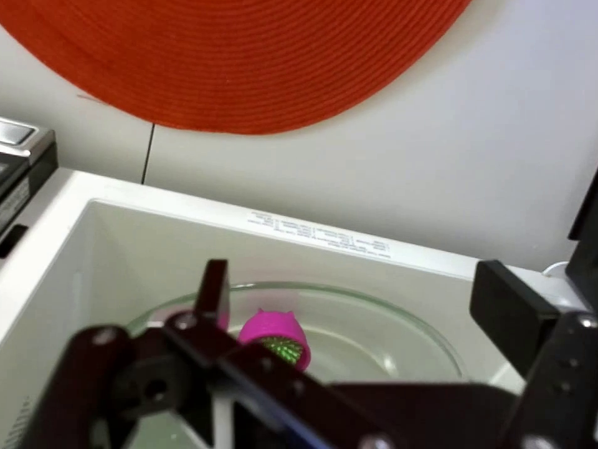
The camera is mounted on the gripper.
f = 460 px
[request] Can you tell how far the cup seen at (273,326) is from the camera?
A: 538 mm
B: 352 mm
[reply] B: 352 mm
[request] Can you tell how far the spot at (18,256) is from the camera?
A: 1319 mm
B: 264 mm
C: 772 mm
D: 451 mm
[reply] B: 264 mm
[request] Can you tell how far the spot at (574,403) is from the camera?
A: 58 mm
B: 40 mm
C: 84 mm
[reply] C: 84 mm
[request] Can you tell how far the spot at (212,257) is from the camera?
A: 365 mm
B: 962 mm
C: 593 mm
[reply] A: 365 mm
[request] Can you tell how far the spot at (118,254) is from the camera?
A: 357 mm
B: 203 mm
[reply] A: 357 mm
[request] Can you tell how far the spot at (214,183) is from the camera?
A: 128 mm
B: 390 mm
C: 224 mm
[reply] B: 390 mm
